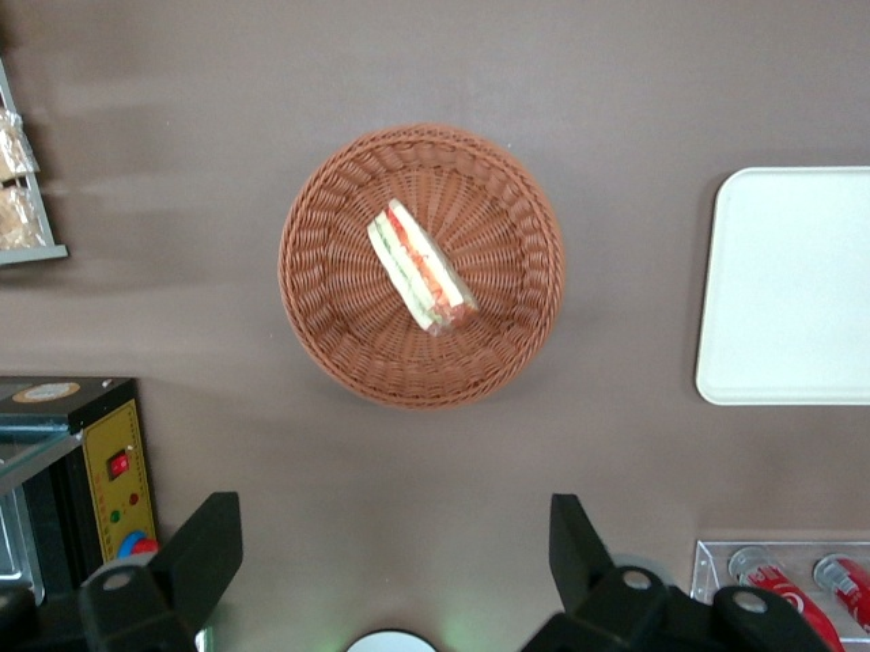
For the basket at <318, 318>, the width is 29 centimeters.
The sandwich at <419, 266> sits 49 centimeters from the camera.
The range from the camera to the basket at <318, 318> is 58 centimeters.
